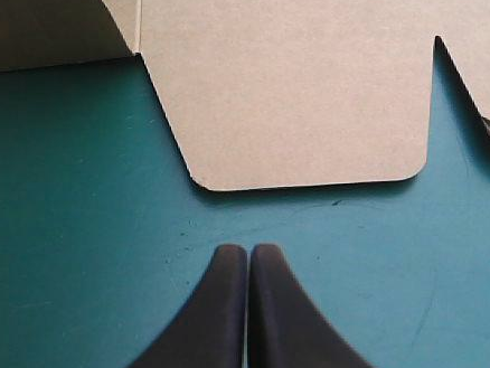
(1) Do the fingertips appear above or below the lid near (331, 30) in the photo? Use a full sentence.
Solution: The fingertips appear below the lid near (331, 30) in the photo.
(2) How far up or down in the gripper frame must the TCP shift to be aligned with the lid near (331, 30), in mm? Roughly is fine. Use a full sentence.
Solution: In the eye-in-hand camera, the up/down gap between the gripper's aim and the lid near (331, 30) is 14 mm up.
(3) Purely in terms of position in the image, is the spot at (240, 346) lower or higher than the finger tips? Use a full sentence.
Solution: The spot at (240, 346) is lower in the image.
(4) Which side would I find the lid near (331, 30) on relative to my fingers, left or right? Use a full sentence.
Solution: Relative to the end effector, the lid near (331, 30) falls on the right.
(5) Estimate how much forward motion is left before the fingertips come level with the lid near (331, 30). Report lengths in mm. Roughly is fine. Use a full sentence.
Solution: Along the gripper's pointing direction, the lid near (331, 30) lies ahead of the fingertips by 246 mm.
